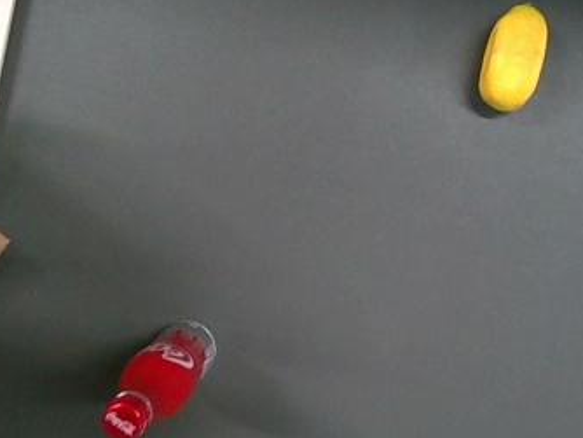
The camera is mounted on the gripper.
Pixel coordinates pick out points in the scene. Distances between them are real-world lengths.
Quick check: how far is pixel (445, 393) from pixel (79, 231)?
roughly 363 millimeters
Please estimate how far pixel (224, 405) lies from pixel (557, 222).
roughly 344 millimeters
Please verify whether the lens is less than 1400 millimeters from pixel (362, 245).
yes
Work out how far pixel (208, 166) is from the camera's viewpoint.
roughly 603 millimeters
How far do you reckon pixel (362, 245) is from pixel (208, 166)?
roughly 153 millimeters
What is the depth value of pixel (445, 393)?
roughly 603 millimeters
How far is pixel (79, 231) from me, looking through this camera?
roughly 615 millimeters
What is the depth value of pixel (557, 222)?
roughly 589 millimeters
